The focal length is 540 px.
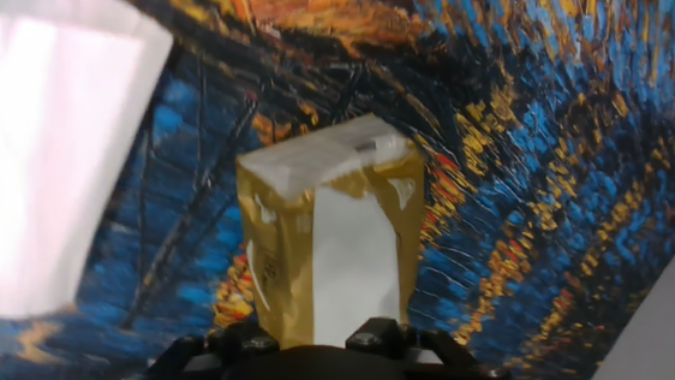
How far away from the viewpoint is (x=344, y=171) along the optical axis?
0.262 meters

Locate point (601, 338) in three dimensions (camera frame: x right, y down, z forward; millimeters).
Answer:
(322, 181, 680)

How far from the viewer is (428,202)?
38.5 cm

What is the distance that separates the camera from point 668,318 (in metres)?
0.687

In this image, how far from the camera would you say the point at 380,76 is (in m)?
0.310

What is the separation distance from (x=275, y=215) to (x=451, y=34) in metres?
0.156

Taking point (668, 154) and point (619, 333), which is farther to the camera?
point (619, 333)

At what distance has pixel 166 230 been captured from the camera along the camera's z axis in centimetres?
27.4

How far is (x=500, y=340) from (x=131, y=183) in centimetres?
40.5

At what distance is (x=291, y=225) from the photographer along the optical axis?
25.5 centimetres

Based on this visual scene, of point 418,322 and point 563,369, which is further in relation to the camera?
point 563,369

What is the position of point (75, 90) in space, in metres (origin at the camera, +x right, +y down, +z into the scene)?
(-0.103, -0.039, 0.210)

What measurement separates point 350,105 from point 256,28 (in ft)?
0.245

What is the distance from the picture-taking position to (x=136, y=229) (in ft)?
0.868

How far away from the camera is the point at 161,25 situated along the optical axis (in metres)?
0.230

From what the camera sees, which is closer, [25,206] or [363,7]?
[25,206]

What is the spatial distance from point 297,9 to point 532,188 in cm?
27.2

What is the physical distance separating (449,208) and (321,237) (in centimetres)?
17.1

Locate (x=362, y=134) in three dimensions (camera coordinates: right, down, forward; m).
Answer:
(0.013, -0.030, 0.288)

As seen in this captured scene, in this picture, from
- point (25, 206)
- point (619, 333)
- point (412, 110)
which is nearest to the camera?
point (25, 206)

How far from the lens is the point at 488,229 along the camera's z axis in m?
0.439

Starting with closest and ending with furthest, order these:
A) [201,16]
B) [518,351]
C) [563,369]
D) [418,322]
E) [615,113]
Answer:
[201,16] → [418,322] → [615,113] → [518,351] → [563,369]

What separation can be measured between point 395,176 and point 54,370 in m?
0.198
